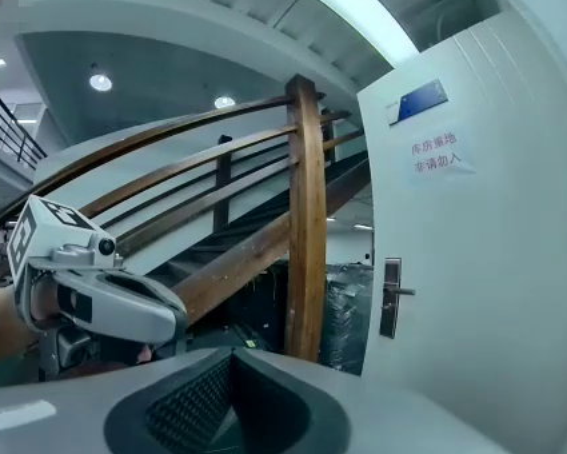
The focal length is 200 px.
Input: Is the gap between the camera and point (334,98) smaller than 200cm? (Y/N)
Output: Y
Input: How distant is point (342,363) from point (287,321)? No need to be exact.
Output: 77cm
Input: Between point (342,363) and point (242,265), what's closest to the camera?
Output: Point (242,265)
